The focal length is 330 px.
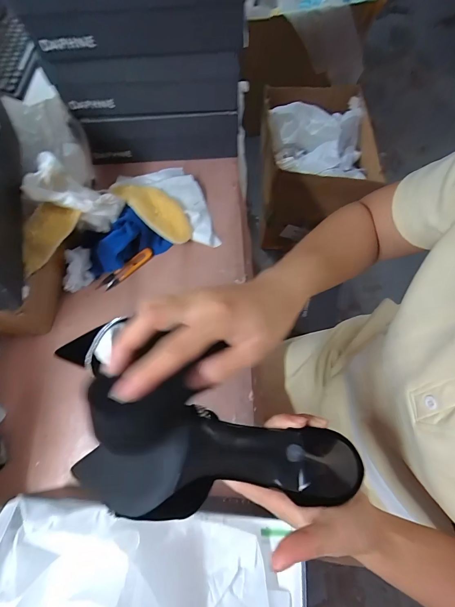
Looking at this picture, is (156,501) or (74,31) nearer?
(156,501)

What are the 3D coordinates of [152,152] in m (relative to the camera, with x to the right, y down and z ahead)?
(-0.143, -0.286, 0.618)

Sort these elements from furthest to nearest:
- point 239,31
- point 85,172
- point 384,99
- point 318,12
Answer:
point 384,99
point 318,12
point 85,172
point 239,31

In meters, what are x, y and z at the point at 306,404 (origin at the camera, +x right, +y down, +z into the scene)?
(0.125, 0.159, 0.512)

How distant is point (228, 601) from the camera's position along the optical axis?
33.7 centimetres

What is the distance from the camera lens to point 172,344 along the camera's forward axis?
0.209 meters

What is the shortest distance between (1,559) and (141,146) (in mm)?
613

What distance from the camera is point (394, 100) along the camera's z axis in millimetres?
1584

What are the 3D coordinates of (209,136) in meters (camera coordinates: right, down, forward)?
(-0.033, -0.304, 0.591)

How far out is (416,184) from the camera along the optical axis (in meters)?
0.309

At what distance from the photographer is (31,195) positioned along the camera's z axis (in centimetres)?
42.8

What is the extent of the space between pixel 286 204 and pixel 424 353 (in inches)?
34.45

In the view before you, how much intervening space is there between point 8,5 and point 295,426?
0.600 metres

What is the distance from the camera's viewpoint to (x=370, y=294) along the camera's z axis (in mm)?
625

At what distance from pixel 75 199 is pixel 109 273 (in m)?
0.127

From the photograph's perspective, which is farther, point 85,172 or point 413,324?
point 85,172

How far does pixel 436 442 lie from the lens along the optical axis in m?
0.280

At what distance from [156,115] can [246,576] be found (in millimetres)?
663

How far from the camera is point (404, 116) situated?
5.217 ft

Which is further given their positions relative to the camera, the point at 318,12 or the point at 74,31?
the point at 318,12

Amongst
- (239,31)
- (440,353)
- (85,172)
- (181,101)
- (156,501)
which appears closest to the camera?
(156,501)

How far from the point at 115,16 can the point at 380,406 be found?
0.607m

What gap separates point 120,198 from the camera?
1.699 ft
